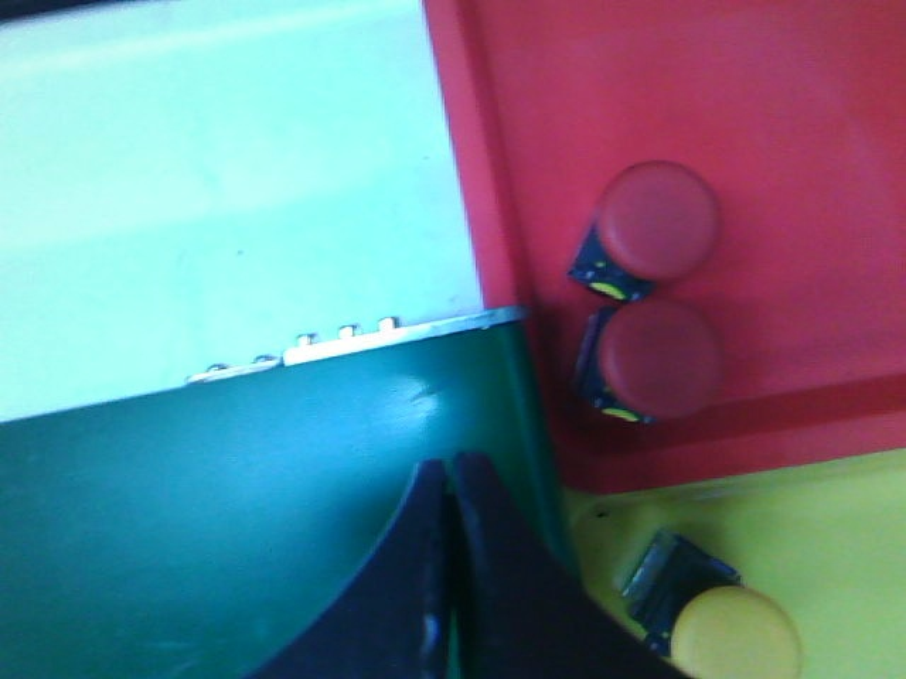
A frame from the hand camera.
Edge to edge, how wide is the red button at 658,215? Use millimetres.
37 millimetres

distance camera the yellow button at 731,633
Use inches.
8.2 inches

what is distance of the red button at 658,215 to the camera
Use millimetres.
217 millimetres

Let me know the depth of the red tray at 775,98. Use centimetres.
29.7 centimetres

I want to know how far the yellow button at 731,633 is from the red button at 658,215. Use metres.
0.127 metres

